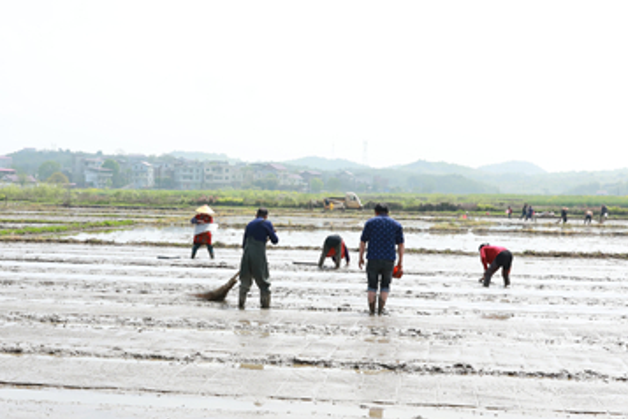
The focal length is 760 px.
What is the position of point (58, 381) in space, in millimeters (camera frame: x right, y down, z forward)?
(-2669, 1794, 7710)

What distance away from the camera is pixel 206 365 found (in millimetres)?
8631

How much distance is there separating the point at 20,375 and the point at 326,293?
8258 mm

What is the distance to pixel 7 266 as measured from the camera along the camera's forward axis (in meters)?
18.7

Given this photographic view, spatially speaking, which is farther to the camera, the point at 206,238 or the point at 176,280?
the point at 206,238

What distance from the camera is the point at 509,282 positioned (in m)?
17.6

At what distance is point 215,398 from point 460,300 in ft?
28.3

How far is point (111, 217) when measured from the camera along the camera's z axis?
47.7 m

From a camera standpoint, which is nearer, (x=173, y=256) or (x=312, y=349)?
(x=312, y=349)

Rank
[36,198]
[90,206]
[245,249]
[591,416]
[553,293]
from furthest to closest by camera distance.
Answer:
[36,198] → [90,206] → [553,293] → [245,249] → [591,416]

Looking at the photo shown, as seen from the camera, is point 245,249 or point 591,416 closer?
point 591,416

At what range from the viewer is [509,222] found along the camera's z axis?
2039 inches

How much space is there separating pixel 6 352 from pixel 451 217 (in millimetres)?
49933

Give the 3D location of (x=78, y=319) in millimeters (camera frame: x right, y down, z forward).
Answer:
(-3630, 1691, 11422)

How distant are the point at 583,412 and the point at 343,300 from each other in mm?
7465

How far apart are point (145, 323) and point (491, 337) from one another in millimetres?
5124

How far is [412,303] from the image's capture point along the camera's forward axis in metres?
14.4

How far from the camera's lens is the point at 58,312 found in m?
12.0

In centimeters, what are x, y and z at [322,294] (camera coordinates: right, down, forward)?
(17, 170, 1509)

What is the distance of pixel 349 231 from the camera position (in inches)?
1502

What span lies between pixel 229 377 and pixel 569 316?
7563 millimetres

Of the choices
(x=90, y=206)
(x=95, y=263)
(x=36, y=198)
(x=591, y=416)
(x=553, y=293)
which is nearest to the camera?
(x=591, y=416)

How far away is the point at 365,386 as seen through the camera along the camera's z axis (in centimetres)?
794
